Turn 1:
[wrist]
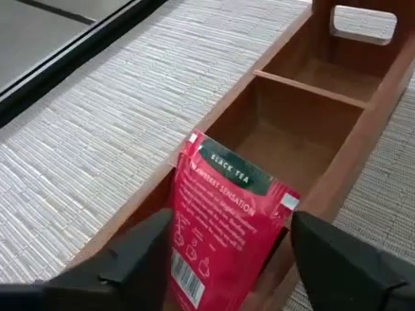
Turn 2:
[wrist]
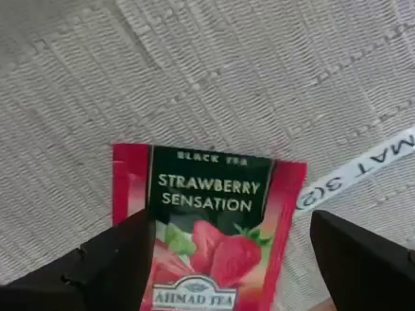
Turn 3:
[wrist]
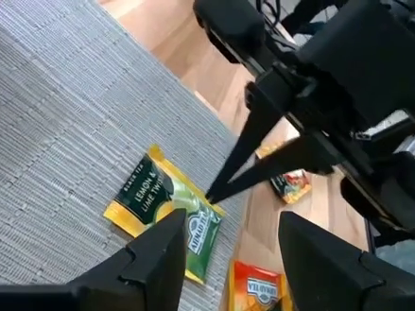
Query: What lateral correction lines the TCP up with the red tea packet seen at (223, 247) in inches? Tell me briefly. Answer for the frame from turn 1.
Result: Looks like 0.2 inches to the left.
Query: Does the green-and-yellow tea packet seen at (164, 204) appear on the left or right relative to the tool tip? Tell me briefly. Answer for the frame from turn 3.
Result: Left.
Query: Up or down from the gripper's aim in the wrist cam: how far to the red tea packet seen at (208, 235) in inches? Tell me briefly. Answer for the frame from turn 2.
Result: Estimate: 0.3 inches down.
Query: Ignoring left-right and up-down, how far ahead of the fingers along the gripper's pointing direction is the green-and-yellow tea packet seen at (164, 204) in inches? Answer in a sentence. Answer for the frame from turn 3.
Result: I'd say 3.3 inches.
